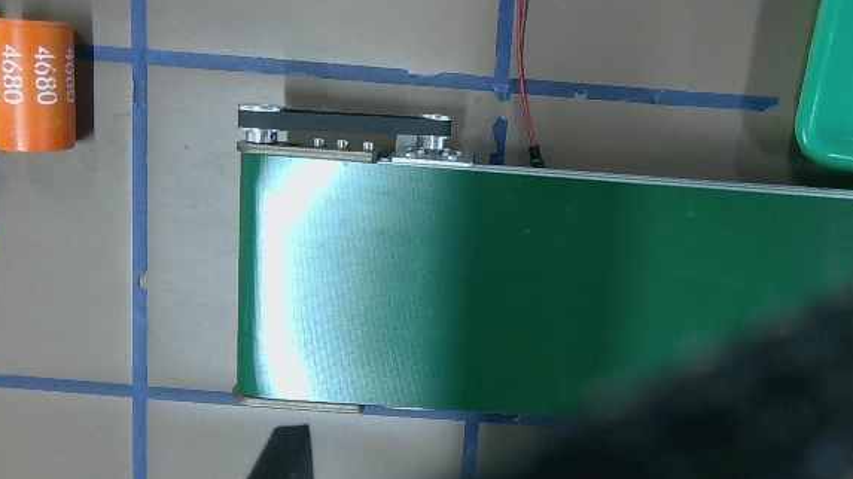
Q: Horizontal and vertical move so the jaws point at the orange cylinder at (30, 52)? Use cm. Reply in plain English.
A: Correction is 27.3 cm left and 11.0 cm up.
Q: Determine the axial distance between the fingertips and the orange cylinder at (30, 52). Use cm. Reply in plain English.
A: 26.3 cm ahead.
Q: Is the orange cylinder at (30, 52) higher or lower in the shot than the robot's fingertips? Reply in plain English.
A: The orange cylinder at (30, 52) is higher in the shot.
